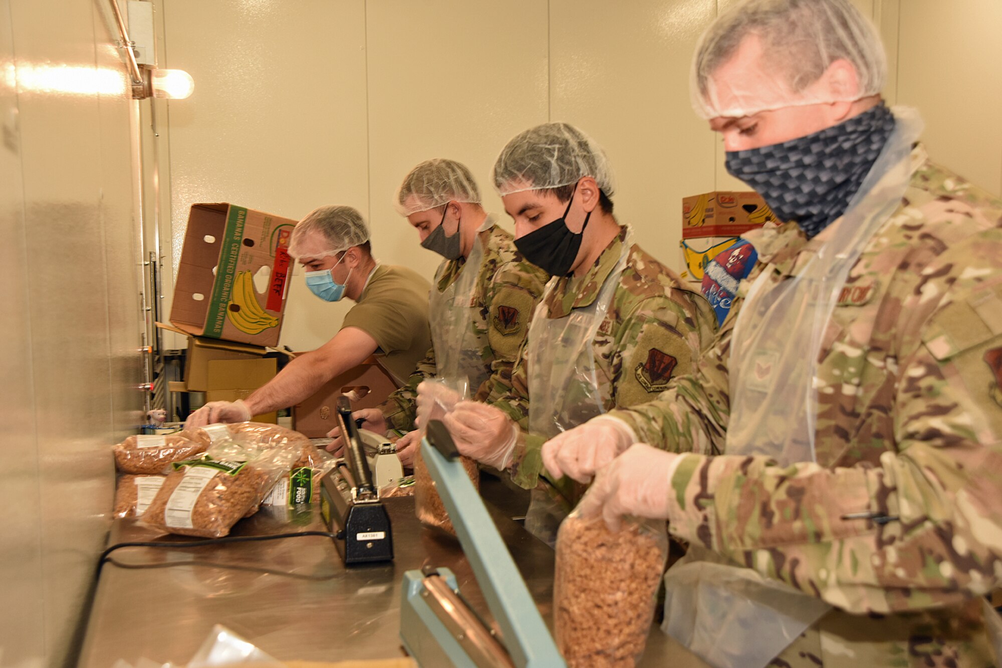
### How wide is the banana box at (232, 274) from the gripper's point of view (metres)?
That'd be about 0.39m.

### How far is the clear plastic bag at (216, 491) from where the picture was taken (metres)?
Somewhere near 1.96m.

### Tell me how wide the camouflage sleeve at (636, 366) is. I need it in metres.
Somewhere near 0.15m.

